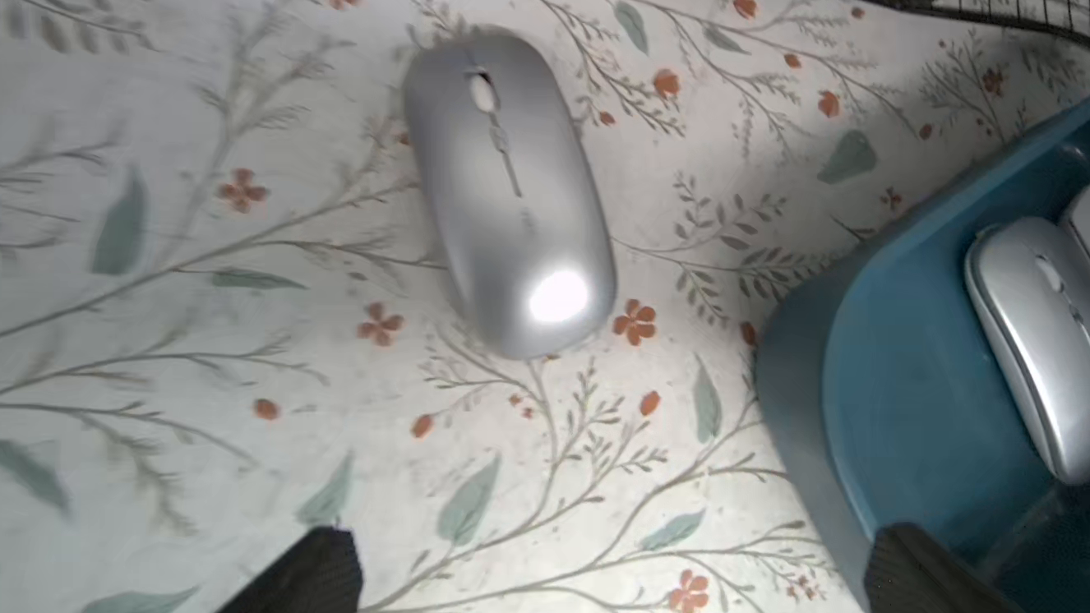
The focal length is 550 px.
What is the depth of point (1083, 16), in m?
0.292
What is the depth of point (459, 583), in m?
0.188
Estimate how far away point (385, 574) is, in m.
0.183
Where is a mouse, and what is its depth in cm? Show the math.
Location: (500, 155)
Endpoints: (459, 39), (562, 348)
Apparent size = sqrt((562 - 459)^2 + (348 - 39)^2) = 326 px
Real size: about 10.8 cm
Distance from the camera = focal length * real size / apparent size = 550 * 10.8 / 326 = 18.2 cm
